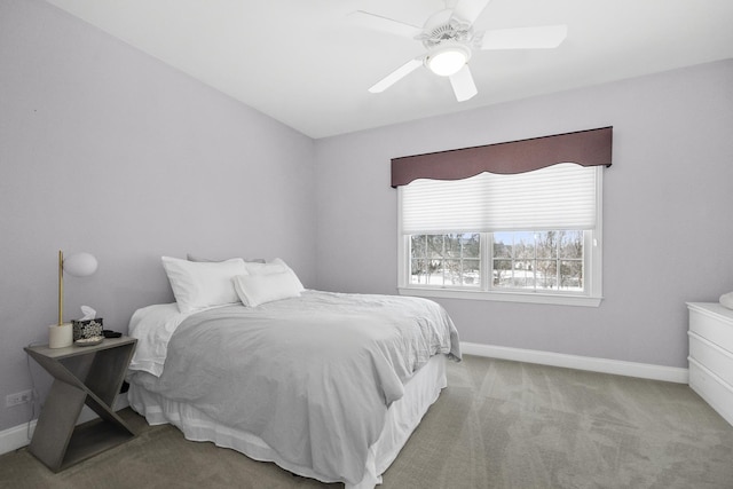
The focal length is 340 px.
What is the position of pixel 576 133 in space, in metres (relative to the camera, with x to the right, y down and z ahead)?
(2.01, -1.06, 3.25)

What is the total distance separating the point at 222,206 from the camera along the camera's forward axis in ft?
10.9

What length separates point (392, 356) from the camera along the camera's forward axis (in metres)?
1.85

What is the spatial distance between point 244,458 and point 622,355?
330 centimetres

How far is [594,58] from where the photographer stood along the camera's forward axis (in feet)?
9.12

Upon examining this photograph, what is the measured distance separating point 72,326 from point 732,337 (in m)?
4.18

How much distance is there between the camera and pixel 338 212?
452 cm

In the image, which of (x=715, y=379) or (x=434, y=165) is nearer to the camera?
(x=715, y=379)

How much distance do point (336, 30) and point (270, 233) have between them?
2218 mm

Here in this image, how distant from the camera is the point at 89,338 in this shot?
2002mm

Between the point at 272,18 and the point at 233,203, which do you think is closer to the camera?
the point at 272,18

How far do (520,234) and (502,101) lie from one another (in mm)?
1415

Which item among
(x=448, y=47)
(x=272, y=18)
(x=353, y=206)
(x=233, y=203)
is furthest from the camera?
(x=353, y=206)

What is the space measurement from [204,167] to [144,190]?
0.60 m

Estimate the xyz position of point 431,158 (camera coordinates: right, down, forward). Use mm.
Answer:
(750, -996, 3936)

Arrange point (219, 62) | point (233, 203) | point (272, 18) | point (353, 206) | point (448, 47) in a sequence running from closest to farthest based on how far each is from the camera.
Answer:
point (448, 47), point (272, 18), point (219, 62), point (233, 203), point (353, 206)

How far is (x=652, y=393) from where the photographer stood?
273cm

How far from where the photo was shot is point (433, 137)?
3963 mm

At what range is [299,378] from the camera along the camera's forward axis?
5.22ft

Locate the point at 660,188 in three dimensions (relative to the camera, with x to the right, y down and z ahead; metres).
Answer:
(2.59, -0.50, 3.00)

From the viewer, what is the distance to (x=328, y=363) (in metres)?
1.58

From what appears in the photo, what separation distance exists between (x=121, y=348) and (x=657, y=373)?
4.24 m
